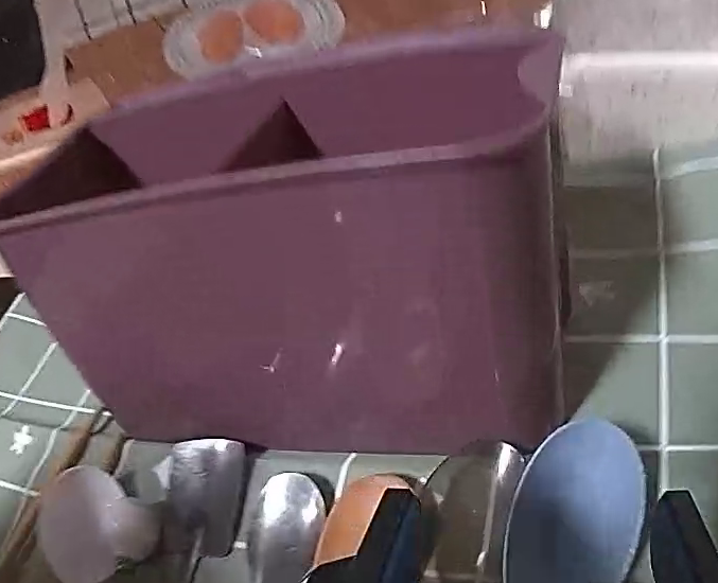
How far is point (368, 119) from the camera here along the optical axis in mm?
214

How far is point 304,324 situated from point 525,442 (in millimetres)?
76

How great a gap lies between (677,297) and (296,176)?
152 millimetres

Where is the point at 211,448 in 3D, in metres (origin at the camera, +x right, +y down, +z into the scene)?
(-0.055, 0.054, 0.226)

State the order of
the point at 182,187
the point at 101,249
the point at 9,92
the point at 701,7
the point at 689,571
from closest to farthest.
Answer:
the point at 689,571 → the point at 182,187 → the point at 101,249 → the point at 701,7 → the point at 9,92

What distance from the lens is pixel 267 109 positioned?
225 mm

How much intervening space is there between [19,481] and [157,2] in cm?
25.7

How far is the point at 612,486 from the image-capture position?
6.09 inches

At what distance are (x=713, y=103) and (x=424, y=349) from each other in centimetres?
19.4

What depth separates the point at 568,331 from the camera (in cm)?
22.7

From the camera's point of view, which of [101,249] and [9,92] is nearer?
[101,249]

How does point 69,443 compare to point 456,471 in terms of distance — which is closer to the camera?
point 456,471

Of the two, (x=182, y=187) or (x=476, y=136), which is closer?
(x=182, y=187)

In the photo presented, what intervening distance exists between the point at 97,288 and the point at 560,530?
0.15 meters

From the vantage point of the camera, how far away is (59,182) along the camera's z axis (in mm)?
231

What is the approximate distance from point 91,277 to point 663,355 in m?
0.19

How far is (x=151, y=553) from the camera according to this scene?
8.12 inches

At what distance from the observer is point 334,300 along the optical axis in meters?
0.17

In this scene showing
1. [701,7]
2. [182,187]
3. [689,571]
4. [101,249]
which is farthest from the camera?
[701,7]

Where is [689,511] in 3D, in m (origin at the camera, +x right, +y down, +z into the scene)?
(0.054, 0.037, 0.093)

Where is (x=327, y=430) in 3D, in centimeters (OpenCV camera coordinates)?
(-1.1, 4.5, 21.0)

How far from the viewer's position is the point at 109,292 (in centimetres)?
19.3

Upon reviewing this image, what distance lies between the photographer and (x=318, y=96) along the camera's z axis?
8.53 inches
